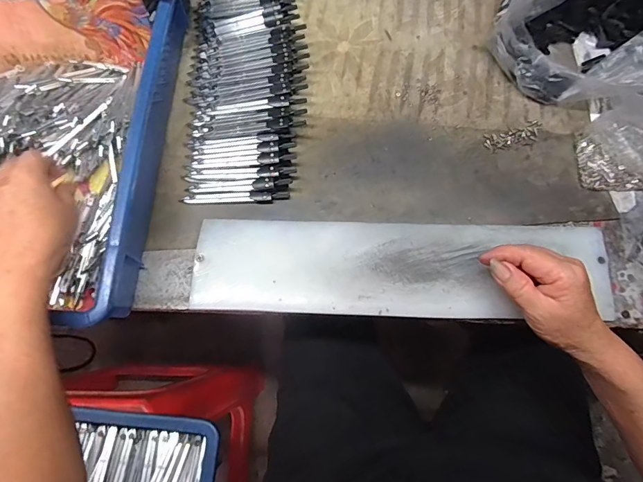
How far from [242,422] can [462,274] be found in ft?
2.02

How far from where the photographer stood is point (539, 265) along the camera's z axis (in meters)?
0.33

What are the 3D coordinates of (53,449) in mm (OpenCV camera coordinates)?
(-170, 132, 254)

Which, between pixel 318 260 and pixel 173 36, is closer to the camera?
pixel 318 260

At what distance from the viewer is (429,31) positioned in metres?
0.49

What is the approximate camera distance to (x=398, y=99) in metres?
0.46

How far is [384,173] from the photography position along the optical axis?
435 millimetres

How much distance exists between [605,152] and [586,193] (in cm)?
4.9

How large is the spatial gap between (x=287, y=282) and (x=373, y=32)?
0.32m

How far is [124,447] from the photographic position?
0.48 metres

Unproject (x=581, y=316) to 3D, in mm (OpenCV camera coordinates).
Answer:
(204, 59, 314)

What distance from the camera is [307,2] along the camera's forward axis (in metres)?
0.51

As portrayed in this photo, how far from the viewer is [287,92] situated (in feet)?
1.42

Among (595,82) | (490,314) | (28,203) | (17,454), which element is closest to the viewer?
(17,454)

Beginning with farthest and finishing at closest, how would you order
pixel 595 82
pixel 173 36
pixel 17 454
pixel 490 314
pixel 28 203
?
pixel 173 36, pixel 595 82, pixel 490 314, pixel 28 203, pixel 17 454

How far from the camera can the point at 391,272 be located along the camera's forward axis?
15.47 inches

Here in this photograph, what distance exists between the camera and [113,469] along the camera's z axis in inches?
18.68

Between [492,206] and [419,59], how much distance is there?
0.20 meters

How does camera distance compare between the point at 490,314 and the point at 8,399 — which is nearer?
the point at 8,399

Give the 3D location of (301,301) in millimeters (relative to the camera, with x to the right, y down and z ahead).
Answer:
(-19, 59, 387)

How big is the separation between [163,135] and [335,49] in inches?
8.94

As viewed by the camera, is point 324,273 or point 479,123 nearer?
point 324,273

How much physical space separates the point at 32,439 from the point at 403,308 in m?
0.29
